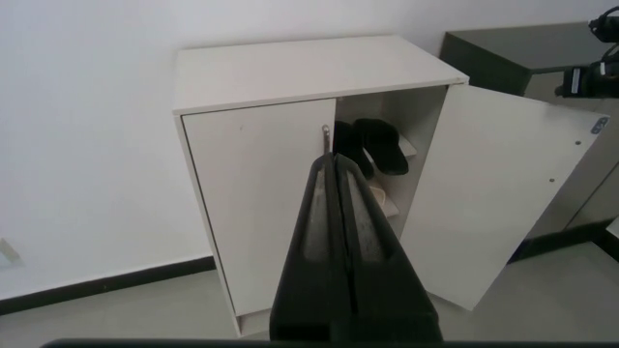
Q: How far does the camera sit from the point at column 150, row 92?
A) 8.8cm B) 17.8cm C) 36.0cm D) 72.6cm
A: D
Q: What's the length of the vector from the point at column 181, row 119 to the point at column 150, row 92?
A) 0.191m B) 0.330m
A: B
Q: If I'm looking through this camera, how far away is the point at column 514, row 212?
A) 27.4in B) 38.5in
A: A
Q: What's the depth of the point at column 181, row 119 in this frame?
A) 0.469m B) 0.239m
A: A
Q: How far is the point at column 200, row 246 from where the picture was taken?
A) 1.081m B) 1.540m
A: A
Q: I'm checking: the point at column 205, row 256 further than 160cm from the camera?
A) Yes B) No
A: B
